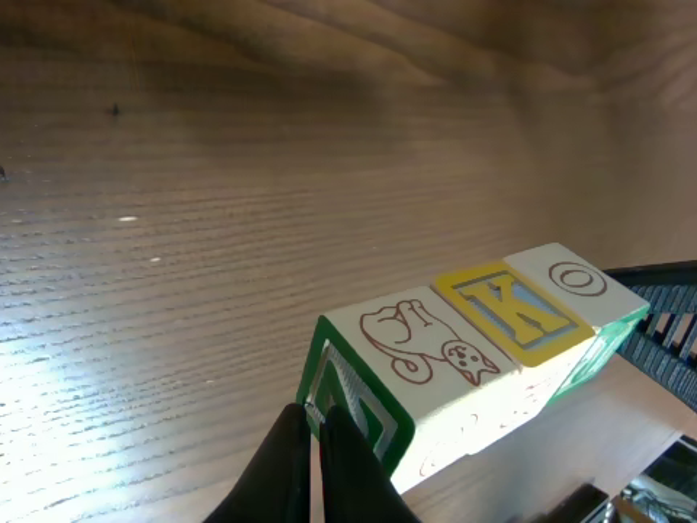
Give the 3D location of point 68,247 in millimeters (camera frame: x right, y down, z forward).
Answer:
(-91, -5, 147)

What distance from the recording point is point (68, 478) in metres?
0.165

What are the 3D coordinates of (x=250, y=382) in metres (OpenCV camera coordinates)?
(-0.044, 0.054, 0.207)

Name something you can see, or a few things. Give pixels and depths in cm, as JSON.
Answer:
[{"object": "circle-marked block", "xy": [575, 281], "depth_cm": 12.7}, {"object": "cat-drawing block", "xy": [423, 349], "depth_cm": 9.5}]

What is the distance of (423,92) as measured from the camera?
23.1 centimetres

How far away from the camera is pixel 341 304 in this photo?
230 mm

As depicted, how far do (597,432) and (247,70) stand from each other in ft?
1.661

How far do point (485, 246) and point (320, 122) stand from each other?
14.5 cm

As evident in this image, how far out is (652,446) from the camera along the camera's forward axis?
0.655 meters

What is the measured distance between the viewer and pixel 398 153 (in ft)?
0.756

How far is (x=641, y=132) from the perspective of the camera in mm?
395

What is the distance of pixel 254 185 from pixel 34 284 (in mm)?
84

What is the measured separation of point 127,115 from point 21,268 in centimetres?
5.9

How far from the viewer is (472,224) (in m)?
0.281

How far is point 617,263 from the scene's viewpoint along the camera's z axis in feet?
1.408

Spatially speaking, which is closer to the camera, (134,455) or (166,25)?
(166,25)

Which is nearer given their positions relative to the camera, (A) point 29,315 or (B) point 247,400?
(A) point 29,315

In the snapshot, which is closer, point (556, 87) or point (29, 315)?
point (29, 315)
